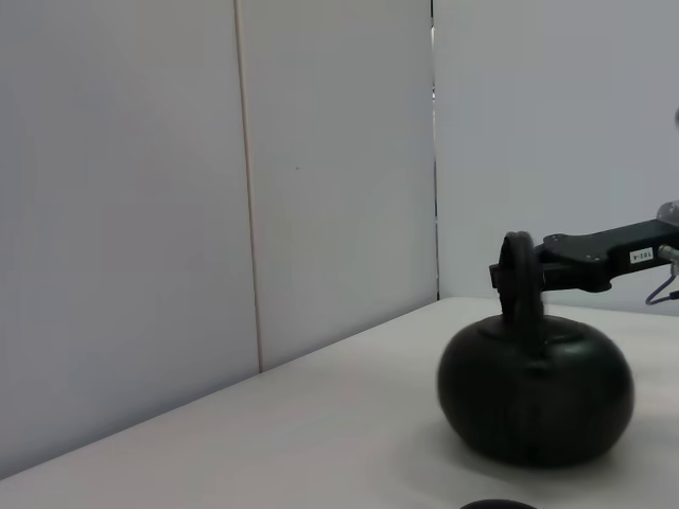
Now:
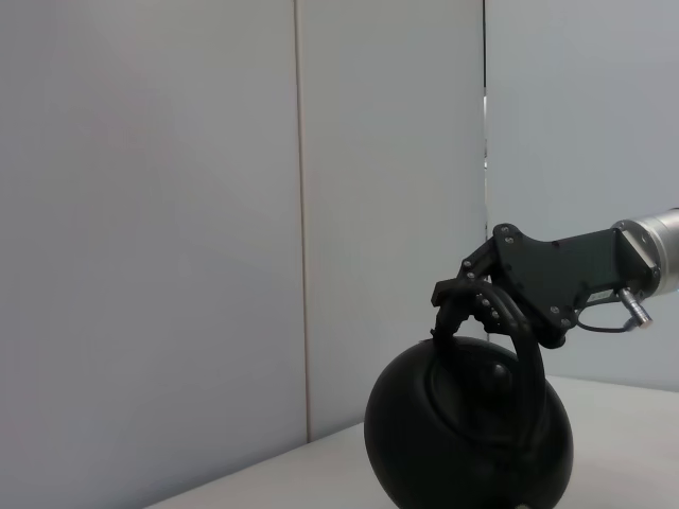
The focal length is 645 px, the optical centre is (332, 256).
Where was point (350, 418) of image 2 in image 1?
[302, 348]
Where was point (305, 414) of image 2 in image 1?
[256, 345]
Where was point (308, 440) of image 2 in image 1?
[261, 370]
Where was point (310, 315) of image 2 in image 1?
[258, 247]
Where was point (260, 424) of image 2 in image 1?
[211, 357]
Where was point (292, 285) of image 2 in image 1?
[238, 217]
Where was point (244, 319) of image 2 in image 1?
[189, 252]
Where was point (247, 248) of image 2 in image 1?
[189, 178]
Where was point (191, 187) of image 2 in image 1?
[125, 112]
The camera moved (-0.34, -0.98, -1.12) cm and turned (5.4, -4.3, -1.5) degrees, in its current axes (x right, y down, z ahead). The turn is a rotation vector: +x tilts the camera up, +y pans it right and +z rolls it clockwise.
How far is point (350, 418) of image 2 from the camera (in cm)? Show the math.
Same point in image 1: (302, 348)
Lens distortion: small
With the camera's turn undone = (302, 348) rotated by (-5.4, 4.3, 1.5) degrees = (347, 411)
Disparity in y = 411 - 418 = -7 px, too small to triangulate
Estimated depth ≈ 73.1 cm
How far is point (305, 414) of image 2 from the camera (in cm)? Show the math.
Same point in image 1: (256, 345)
Lens distortion: small
With the camera's turn undone = (256, 345) rotated by (-5.4, 4.3, 1.5) degrees = (301, 406)
Disparity in y = 406 - 414 = -8 px, too small to triangulate
Estimated depth ≈ 67.5 cm
